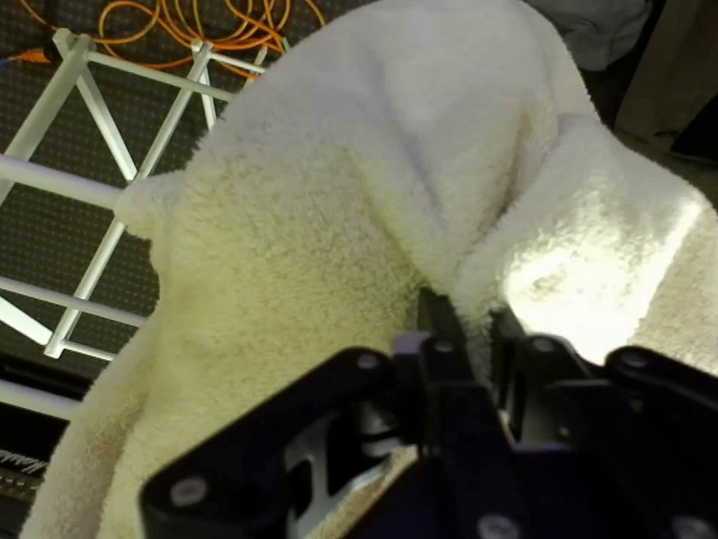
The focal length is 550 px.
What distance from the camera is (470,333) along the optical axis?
15.2 centimetres

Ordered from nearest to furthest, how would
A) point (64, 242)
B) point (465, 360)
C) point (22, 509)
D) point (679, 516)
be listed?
point (679, 516), point (465, 360), point (22, 509), point (64, 242)

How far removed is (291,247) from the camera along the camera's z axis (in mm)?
158

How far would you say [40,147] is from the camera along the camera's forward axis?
1270mm

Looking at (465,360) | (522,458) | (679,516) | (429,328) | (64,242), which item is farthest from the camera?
(64,242)

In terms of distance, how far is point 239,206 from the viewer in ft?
0.518

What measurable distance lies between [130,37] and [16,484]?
38.13 inches

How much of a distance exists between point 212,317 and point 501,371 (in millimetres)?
84

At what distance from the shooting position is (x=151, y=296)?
1.384m

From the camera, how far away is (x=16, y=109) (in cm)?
123.4

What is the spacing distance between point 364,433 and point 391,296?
1.99 inches

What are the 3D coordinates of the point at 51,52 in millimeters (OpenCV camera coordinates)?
(-650, -459, 1171)

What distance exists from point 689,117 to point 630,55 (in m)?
0.468

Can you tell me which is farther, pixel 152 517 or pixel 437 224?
pixel 437 224

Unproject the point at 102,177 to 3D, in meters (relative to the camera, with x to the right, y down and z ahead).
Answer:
(-0.595, -0.213, 1.281)

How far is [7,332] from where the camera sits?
1.453 metres

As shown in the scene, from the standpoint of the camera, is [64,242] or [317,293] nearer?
[317,293]

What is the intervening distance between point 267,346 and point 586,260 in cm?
9.5

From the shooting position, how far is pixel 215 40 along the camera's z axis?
113.4cm

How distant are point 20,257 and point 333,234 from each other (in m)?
1.477

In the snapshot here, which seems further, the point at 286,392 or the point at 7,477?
the point at 7,477

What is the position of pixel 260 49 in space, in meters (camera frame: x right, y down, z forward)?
(-0.202, -0.454, 1.132)

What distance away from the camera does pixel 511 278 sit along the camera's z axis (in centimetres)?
15.0
